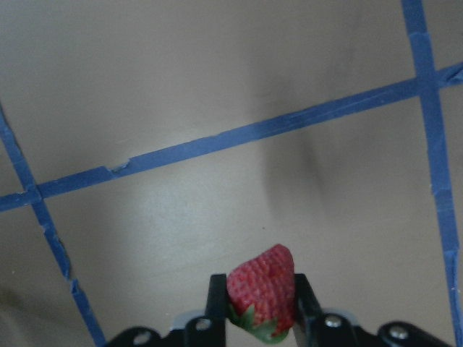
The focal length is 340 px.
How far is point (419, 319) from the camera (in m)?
0.214
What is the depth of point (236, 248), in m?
0.213
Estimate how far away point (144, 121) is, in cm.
19.8
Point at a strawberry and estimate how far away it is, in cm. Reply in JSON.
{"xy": [261, 289], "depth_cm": 13.2}
